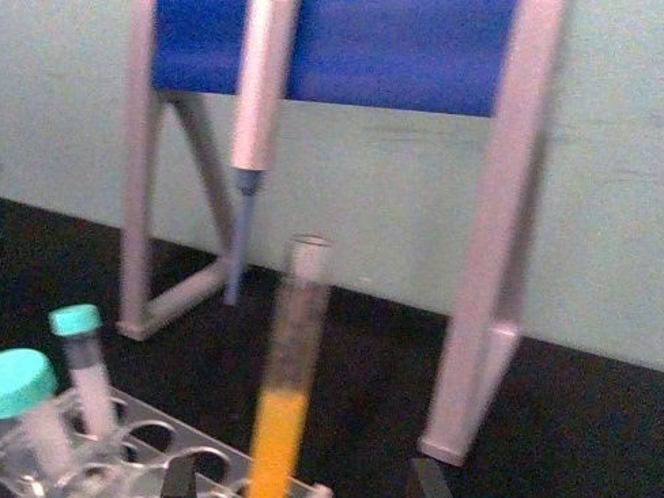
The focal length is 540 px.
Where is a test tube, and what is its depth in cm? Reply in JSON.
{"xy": [74, 324], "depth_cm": 27.3}
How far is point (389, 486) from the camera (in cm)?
33.0
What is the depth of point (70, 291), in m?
0.556
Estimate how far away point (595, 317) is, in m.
0.428
